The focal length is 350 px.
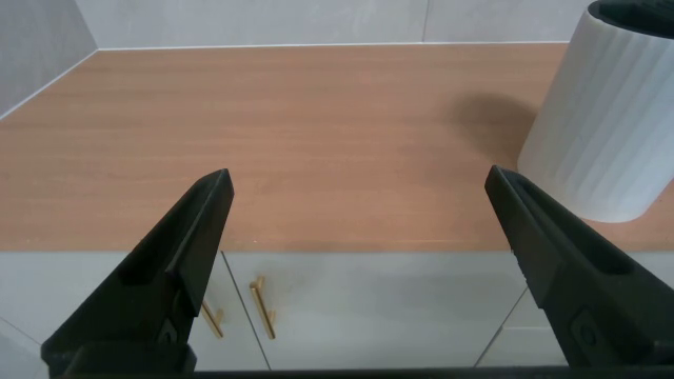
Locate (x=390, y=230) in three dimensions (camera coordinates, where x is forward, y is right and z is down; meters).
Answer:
(0.371, 0.060, 0.040)

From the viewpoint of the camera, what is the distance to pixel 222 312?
47.3 centimetres

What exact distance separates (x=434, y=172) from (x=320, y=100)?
250 mm

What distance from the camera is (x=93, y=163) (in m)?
0.470

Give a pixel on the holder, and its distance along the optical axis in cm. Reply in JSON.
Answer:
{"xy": [605, 116], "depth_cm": 29.7}

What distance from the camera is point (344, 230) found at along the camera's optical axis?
372mm

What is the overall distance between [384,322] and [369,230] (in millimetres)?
206

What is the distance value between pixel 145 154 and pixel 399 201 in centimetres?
36.5

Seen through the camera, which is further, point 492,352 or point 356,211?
point 492,352

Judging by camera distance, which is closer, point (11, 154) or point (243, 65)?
point (11, 154)

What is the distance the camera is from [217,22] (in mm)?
746

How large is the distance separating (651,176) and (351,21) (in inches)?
24.56

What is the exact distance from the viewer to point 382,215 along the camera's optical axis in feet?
1.266

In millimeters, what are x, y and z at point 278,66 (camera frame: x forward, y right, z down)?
(690, -116, -260)

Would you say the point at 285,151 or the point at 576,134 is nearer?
the point at 576,134

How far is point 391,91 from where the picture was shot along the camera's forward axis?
605 millimetres

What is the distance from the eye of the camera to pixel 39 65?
2.122 ft

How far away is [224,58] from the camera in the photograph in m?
0.732
